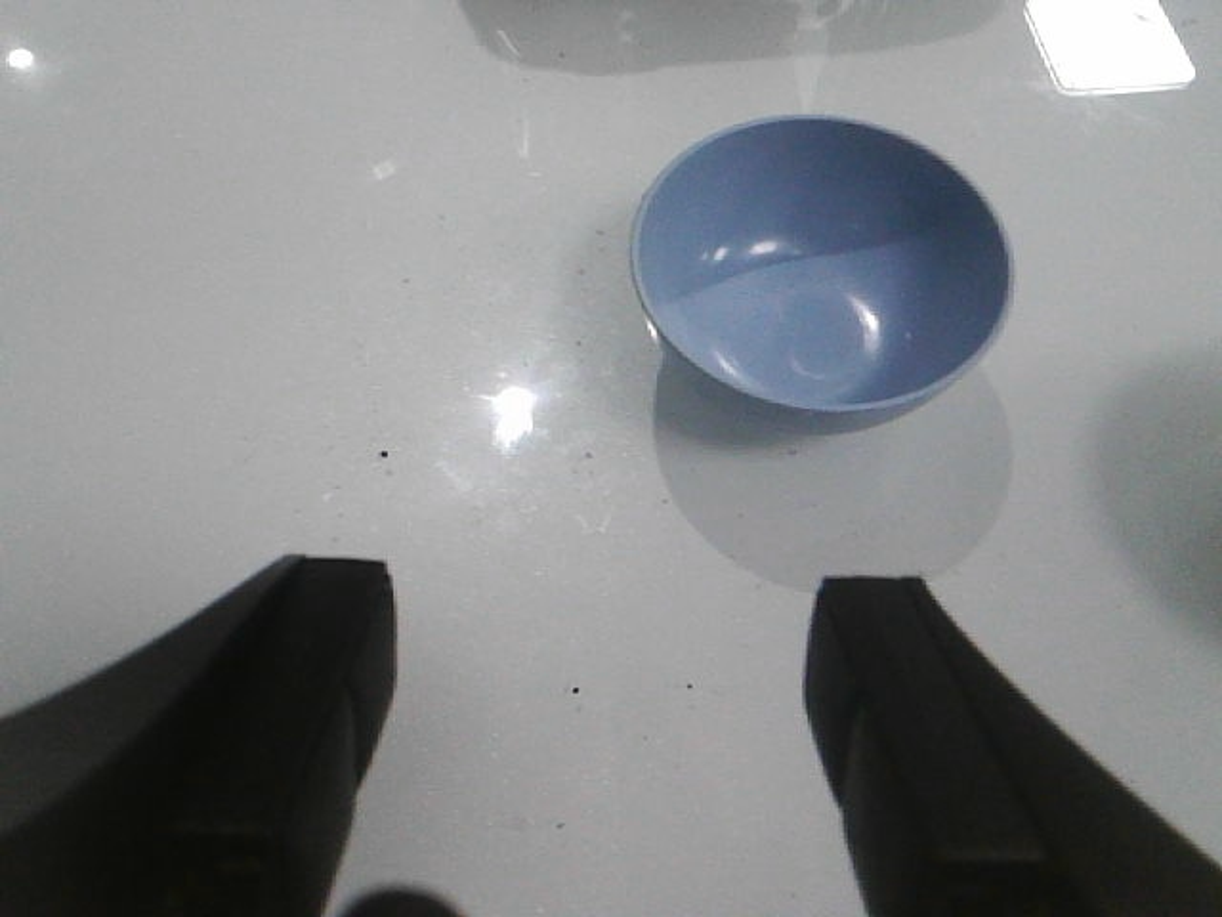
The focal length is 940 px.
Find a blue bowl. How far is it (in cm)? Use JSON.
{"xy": [821, 262], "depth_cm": 39.0}
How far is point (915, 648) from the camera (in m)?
0.100
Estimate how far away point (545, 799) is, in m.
0.296
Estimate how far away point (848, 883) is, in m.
0.284
